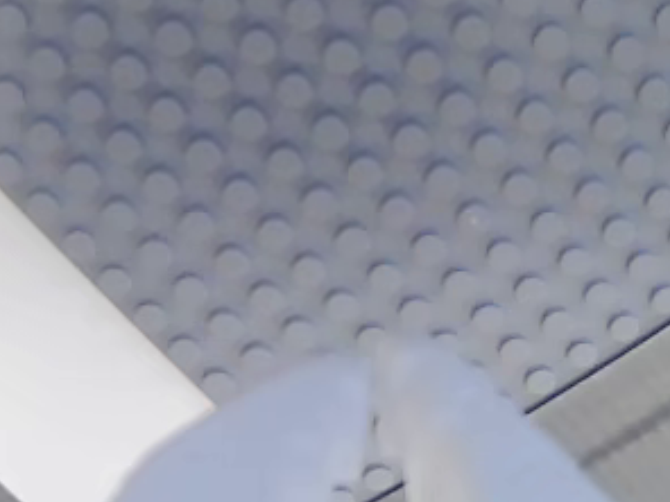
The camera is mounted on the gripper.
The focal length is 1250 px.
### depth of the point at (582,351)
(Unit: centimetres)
It's roughly 19.7 centimetres from the lens.

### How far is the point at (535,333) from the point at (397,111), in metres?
My estimate is 0.046 metres.

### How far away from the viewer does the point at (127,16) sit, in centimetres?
Looks like 16.7 centimetres.

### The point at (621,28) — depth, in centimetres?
That's 17.0 centimetres.

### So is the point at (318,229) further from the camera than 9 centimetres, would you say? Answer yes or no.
yes

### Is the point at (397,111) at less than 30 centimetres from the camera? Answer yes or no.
yes

